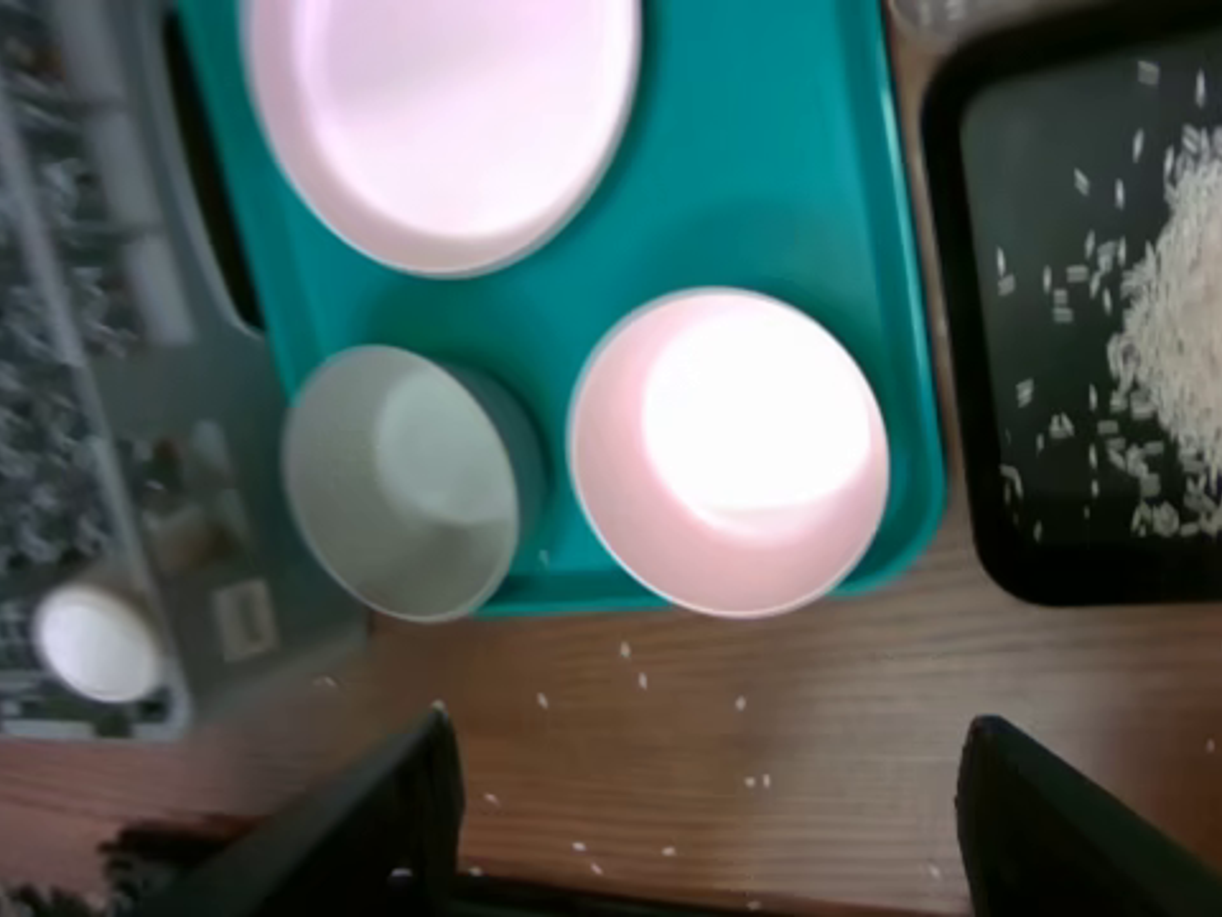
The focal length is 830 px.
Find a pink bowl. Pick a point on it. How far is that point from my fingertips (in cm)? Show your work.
Where the fingertips would meet: pixel (703, 758), depth ≈ 9.5 cm
Pink bowl: pixel (726, 447), depth ≈ 34.1 cm
Forward = object depth - fingertip depth = 34.1 - 9.5 = 24.6 cm
Right of the fingertips ≈ 0.9 cm
Down from the fingertips ≈ -3.8 cm
Distance = √(forward² + right² + down²) = √(24.6² + 0.9² + (-3.8)²) = 24.9 cm
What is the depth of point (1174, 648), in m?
0.304
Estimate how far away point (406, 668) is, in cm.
43.8
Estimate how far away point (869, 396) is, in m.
0.271
